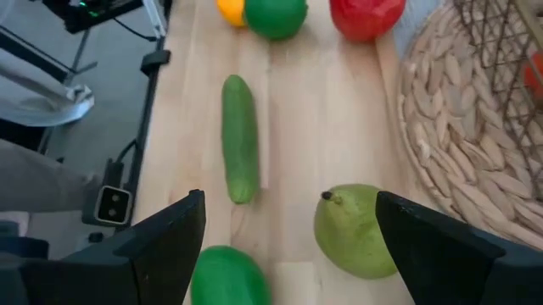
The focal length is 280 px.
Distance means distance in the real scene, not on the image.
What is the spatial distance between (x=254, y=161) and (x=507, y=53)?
10.67 inches

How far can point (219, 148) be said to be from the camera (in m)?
0.357

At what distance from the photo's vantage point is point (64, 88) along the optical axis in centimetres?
200.3

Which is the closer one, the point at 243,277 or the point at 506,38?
the point at 243,277

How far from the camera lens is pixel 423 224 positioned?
7.9 centimetres

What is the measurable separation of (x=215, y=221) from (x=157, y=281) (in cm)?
25.9

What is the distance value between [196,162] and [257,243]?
0.139 m

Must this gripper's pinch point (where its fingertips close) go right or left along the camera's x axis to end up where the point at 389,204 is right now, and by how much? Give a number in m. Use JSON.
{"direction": "right", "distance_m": 0.032}

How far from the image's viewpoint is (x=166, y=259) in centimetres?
7.2

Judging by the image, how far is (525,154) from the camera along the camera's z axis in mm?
226

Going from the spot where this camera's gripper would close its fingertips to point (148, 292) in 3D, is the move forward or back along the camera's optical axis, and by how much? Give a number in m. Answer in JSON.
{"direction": "back", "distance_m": 0.045}

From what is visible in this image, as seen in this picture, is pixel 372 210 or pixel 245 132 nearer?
pixel 372 210

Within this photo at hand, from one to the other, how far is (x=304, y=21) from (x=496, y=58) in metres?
0.231

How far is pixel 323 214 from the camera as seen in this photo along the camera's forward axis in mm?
198

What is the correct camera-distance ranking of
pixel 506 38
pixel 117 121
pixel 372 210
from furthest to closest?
pixel 117 121
pixel 506 38
pixel 372 210

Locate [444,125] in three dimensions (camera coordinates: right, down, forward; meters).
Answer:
(0.165, -0.028, 0.256)

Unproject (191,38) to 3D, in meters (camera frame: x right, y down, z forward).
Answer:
(-0.132, -0.198, 0.464)

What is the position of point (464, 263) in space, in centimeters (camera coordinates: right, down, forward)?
(4.7, 2.6, 6.6)

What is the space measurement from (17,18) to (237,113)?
4280 mm

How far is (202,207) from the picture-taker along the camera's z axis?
3.93 inches

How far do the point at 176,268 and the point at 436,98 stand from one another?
283 millimetres

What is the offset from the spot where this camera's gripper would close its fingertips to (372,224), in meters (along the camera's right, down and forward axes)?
(0.062, 0.030, 0.082)

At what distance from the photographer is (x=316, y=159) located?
30.3 centimetres

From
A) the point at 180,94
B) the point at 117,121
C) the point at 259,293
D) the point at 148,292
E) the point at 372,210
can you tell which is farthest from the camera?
the point at 117,121

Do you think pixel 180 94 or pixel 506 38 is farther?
pixel 180 94

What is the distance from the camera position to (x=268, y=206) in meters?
0.303

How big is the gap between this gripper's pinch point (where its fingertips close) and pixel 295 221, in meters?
0.185
